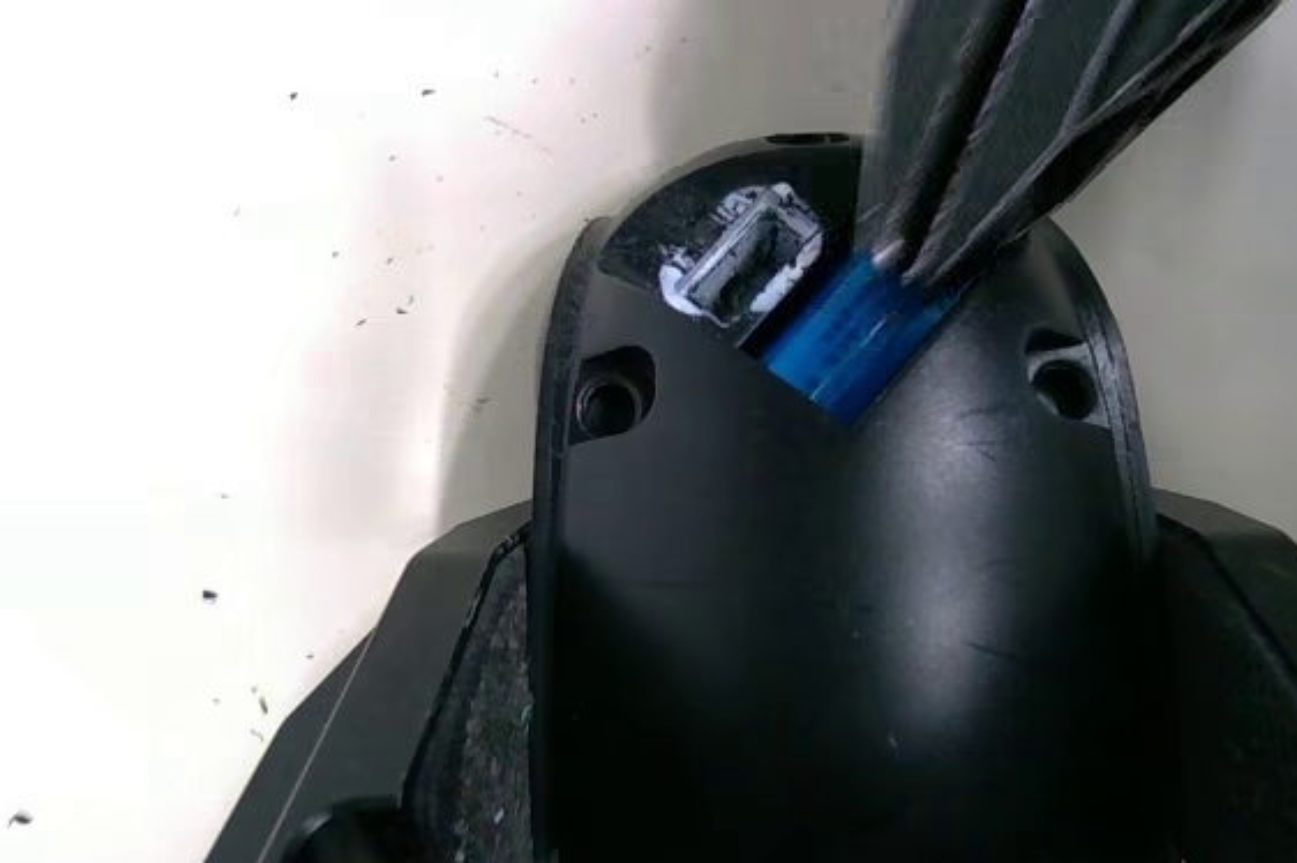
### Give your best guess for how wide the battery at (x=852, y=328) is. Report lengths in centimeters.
Somewhere near 1.4 centimeters.

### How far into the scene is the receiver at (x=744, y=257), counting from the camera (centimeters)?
Close to 8.6 centimeters.

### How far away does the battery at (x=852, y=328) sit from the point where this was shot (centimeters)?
It's 8.2 centimeters away.

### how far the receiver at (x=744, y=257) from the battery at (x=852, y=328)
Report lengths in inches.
That's roughly 0.5 inches.

